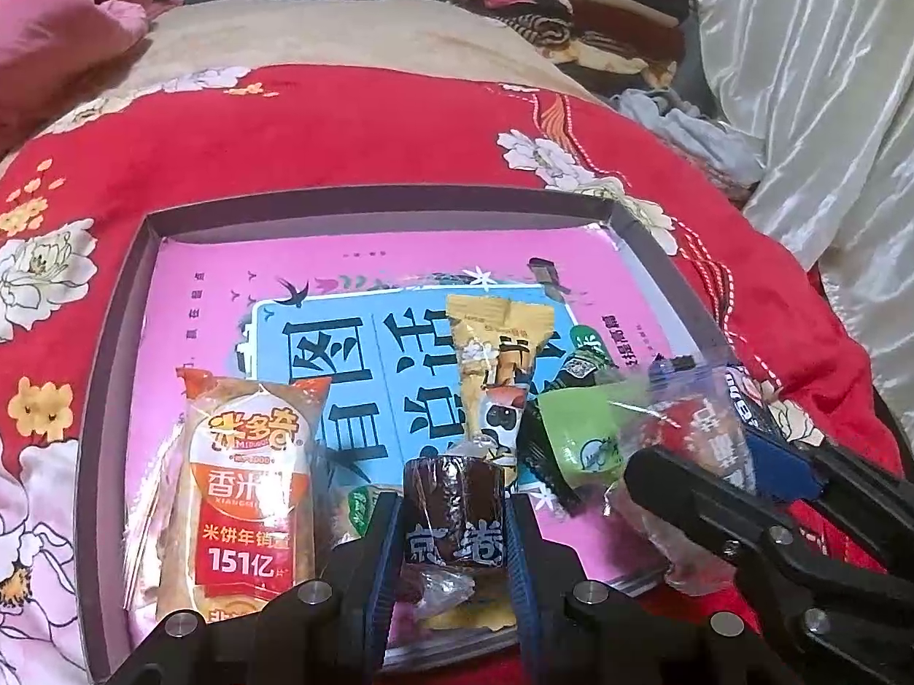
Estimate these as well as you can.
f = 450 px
Check whether the width of the dark brown snack at (x=452, y=492) is under 5.7cm.
a) No b) Yes
b
